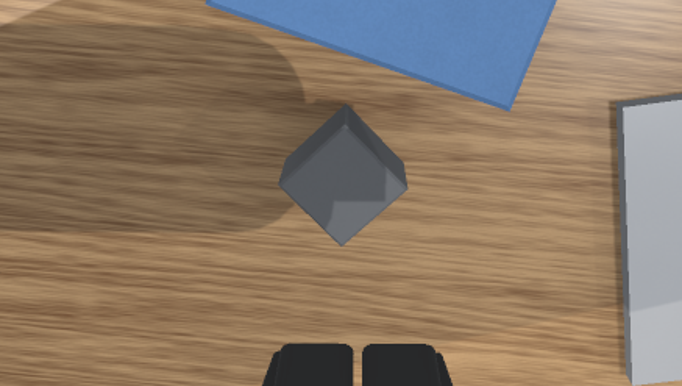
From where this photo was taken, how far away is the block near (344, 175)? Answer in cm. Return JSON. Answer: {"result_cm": 19.4}
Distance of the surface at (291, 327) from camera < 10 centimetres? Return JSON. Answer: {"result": false}
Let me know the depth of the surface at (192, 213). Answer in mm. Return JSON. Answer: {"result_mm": 223}
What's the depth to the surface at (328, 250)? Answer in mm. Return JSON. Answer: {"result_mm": 226}
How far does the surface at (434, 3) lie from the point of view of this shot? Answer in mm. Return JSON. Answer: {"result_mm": 170}
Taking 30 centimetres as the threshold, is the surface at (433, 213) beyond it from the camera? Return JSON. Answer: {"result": false}
